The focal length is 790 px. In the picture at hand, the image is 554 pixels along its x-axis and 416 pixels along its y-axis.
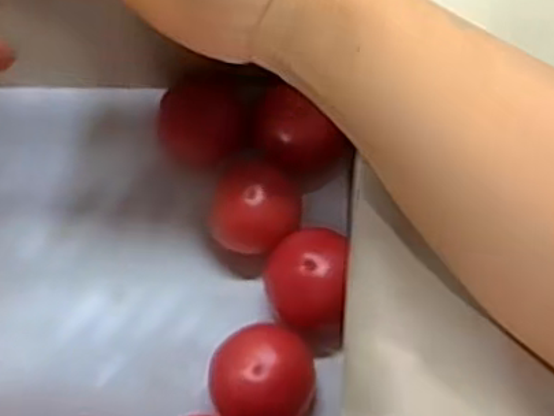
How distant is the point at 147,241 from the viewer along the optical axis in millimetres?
552

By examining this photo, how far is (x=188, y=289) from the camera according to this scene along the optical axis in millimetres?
541

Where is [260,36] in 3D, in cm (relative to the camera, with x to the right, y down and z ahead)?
(-0.5, -5.1, 23.1)

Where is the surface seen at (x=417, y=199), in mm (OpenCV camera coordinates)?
(44, -3, 241)

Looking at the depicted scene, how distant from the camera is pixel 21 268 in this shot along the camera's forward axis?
0.55 metres

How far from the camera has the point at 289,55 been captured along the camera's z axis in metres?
0.23

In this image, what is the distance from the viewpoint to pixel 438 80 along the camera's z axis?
0.22m

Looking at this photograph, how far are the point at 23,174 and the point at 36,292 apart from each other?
0.300ft

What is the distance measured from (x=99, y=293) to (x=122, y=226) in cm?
4.8

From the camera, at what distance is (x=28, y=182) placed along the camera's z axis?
1.885ft

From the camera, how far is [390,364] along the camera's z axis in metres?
0.24

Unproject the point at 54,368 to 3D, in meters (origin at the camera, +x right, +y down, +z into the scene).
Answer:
(-0.143, 0.103, 0.522)

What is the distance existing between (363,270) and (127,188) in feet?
1.08

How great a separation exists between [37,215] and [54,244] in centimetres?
2.7

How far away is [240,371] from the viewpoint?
0.47 metres

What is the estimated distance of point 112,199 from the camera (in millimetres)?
559
